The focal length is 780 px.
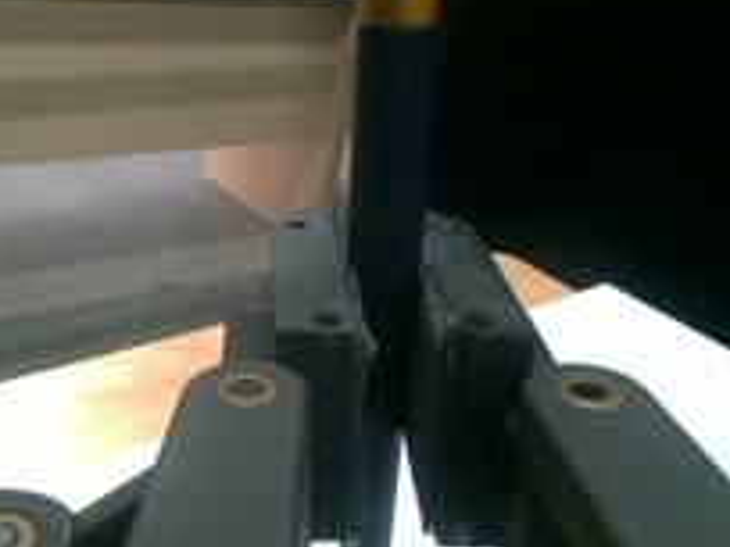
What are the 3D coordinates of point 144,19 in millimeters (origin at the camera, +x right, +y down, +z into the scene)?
(-431, -497, 1470)

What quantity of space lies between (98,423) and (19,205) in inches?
71.06

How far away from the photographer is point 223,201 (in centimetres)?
225.2

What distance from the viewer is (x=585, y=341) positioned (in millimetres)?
551

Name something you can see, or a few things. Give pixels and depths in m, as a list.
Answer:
- dark shaft (391, 248): 0.093 m

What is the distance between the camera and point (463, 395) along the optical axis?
0.271ft

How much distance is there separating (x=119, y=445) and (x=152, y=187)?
195.1 centimetres

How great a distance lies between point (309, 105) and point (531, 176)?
68.2cm

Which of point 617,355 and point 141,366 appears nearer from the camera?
point 141,366

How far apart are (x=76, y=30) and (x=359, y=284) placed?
4.865ft

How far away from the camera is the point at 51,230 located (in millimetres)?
1919

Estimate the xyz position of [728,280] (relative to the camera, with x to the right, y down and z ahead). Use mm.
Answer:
(482, 9, 1087)

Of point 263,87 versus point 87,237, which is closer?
point 263,87

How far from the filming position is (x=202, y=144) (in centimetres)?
169.9

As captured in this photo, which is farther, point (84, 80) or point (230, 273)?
point (230, 273)

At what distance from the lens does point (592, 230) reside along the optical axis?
4.099 ft

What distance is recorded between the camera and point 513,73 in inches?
52.25

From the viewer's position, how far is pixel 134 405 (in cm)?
42.4
